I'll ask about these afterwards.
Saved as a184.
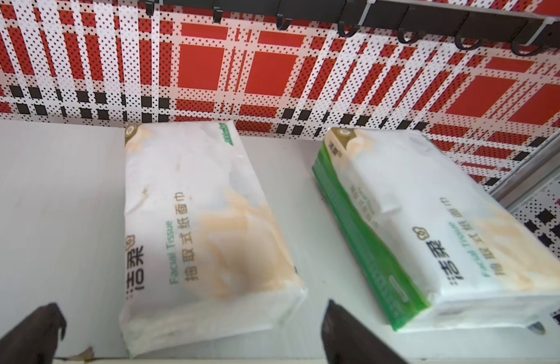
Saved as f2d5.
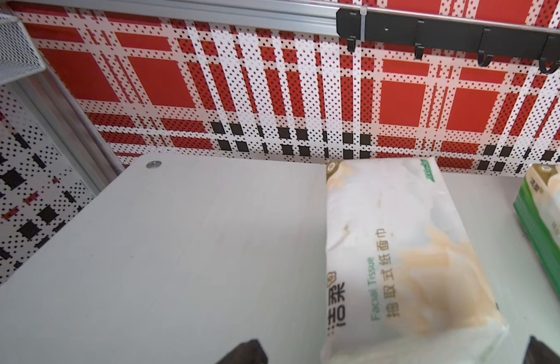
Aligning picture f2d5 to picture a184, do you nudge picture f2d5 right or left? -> left
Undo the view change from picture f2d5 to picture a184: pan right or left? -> left
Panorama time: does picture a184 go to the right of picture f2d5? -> yes
